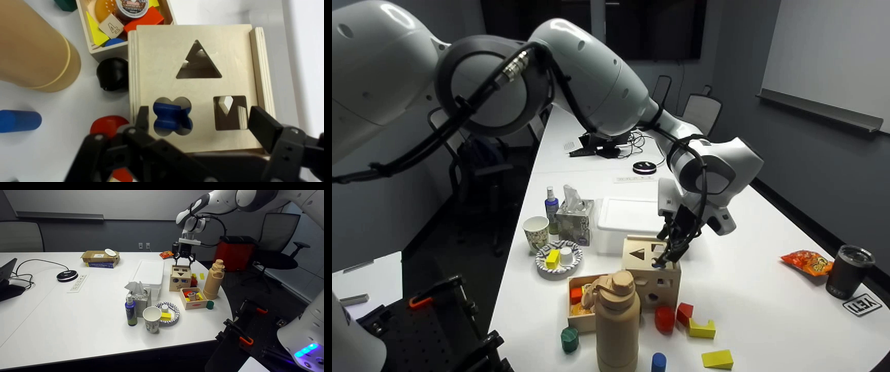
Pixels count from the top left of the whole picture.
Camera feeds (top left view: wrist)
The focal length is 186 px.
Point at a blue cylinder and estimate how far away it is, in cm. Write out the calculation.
Position in the image: (20, 120)
Endpoints: (21, 110), (21, 131)
Apparent span = 131 − 110 = 21 px
Physical span ≈ 2.8 cm
Distance from the camera = focal length × physical span ÷ apparent span = 186 × 2.8 ÷ 21 = 24.8 cm
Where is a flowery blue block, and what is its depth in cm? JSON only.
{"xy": [167, 116], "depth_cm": 18.1}
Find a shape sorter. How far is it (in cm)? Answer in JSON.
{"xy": [159, 63], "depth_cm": 18.2}
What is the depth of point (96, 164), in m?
0.09
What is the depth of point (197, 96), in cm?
18.1
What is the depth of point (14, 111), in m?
0.25
